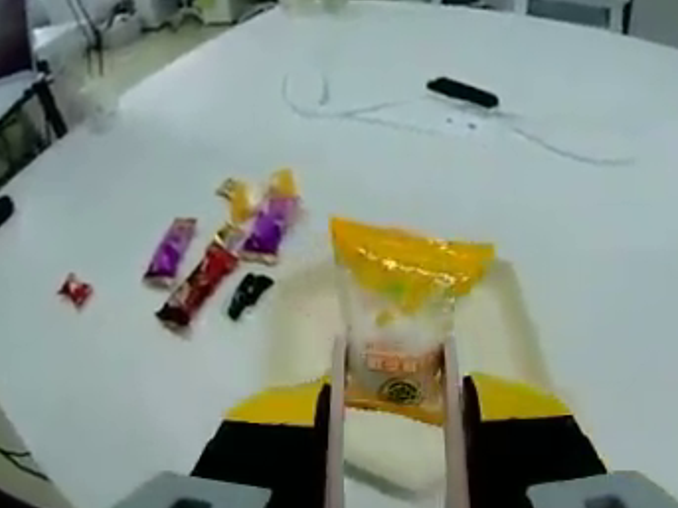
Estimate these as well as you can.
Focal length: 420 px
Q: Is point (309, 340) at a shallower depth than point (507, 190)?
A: Yes.
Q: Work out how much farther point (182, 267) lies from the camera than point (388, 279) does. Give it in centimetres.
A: 28.5 cm.
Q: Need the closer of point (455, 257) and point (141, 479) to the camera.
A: Point (455, 257).
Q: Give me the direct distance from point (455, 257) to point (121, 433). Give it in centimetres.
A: 31.7 cm.
